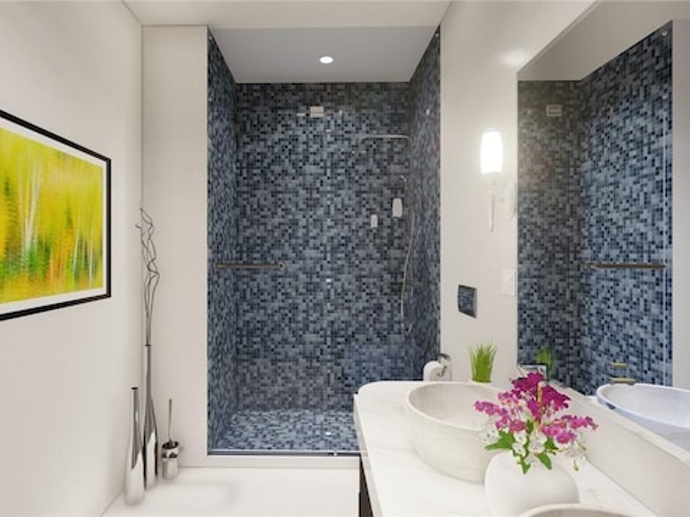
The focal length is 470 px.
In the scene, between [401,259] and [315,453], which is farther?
[401,259]

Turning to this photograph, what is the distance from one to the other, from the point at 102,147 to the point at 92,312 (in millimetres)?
802

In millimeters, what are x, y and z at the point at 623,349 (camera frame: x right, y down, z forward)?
(658, 217, 1159)

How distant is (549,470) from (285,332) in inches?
113

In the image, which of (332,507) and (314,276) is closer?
(332,507)

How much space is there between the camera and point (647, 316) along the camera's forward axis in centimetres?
106

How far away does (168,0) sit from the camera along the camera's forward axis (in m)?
2.38

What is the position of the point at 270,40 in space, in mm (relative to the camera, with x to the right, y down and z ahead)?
(-468, -1360, 2880)

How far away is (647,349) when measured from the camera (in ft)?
3.51

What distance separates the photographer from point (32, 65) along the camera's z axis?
1626 millimetres

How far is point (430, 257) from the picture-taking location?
2.95m

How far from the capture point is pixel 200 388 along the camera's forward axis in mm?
2696

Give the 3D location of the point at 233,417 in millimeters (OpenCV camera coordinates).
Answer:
(-847, 1200, 3461)

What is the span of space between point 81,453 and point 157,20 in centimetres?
231

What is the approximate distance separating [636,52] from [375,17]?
1.83 metres

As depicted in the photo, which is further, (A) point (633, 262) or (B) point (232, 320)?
(B) point (232, 320)

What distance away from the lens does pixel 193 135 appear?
8.85ft

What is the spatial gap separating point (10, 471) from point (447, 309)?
6.63 feet

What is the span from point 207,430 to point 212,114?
1.91 metres

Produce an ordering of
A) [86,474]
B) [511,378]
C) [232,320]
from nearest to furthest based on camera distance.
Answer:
[511,378] < [86,474] < [232,320]

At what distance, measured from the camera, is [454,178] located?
2.39 meters

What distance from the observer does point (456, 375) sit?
2.39 metres

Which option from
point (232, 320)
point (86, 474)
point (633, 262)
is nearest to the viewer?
point (633, 262)
